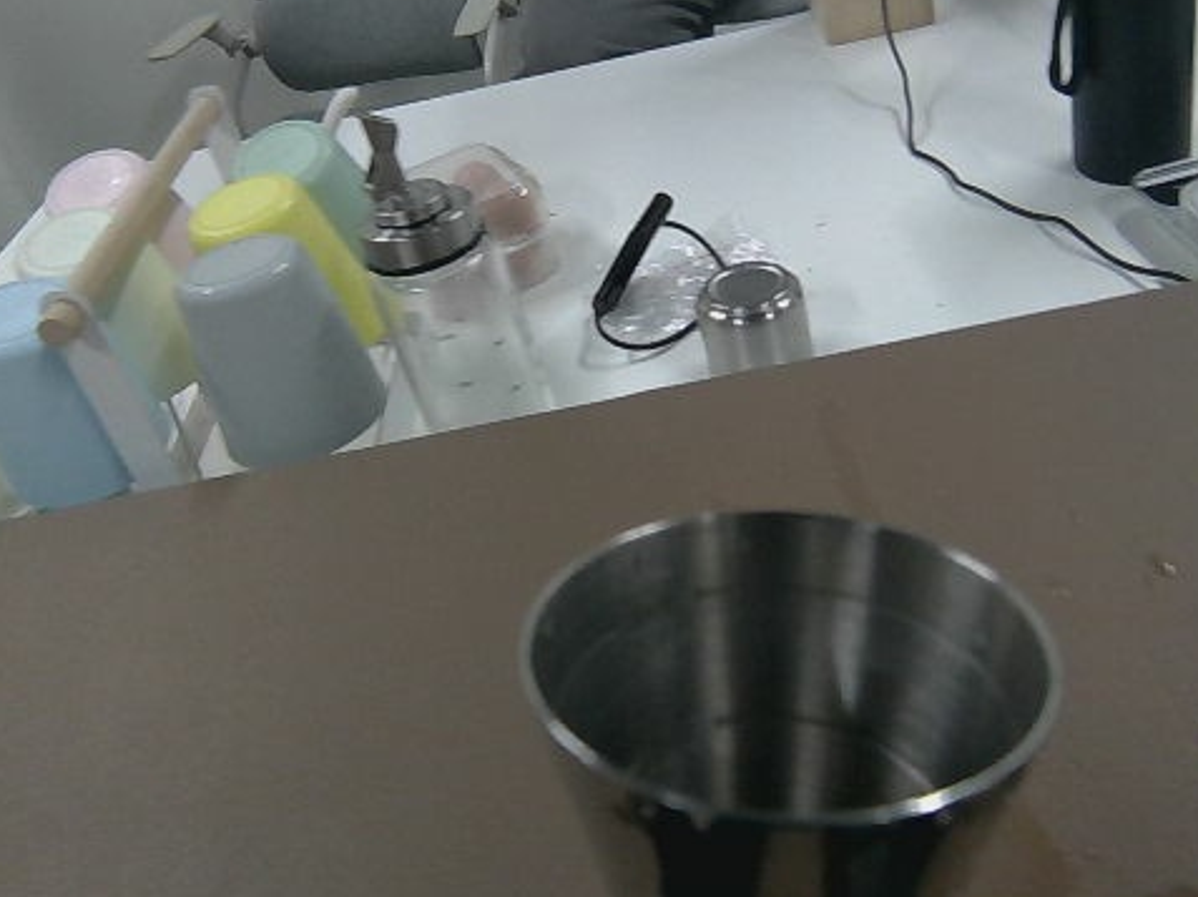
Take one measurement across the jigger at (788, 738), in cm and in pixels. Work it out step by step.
True size ≈ 7.3 cm
Endpoints: (551, 738), (1043, 738)
Size in pixels = 1043 - 551 = 492 px
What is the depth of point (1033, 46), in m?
0.910
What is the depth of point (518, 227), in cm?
73.6
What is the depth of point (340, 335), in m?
0.501
